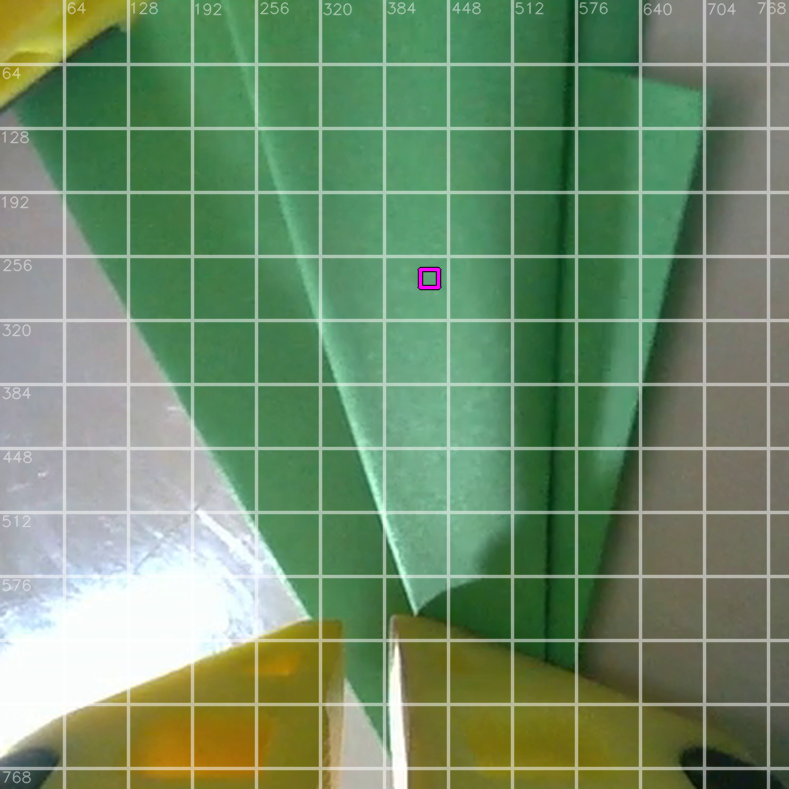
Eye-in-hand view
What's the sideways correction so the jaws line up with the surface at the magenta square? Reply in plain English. Roughly 5 mm to the right.
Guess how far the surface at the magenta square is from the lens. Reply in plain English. Roughly 74 mm.
